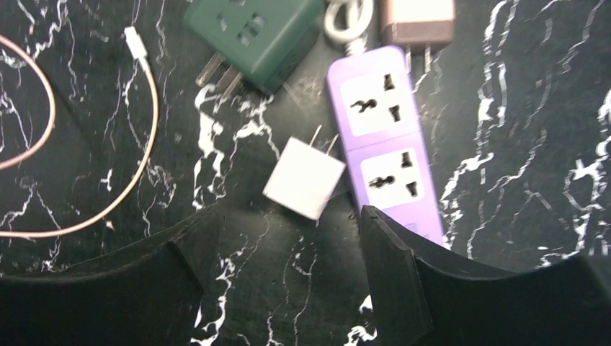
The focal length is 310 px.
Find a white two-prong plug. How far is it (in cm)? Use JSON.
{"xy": [304, 178], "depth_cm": 20.2}
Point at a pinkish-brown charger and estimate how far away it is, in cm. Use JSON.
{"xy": [418, 21], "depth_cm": 18.8}
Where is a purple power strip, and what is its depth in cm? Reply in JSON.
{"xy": [385, 137], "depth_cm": 19.4}
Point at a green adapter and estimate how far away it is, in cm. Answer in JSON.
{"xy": [252, 32], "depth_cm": 16.1}
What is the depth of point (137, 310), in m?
0.075
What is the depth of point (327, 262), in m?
0.239
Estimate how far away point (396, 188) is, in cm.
19.8
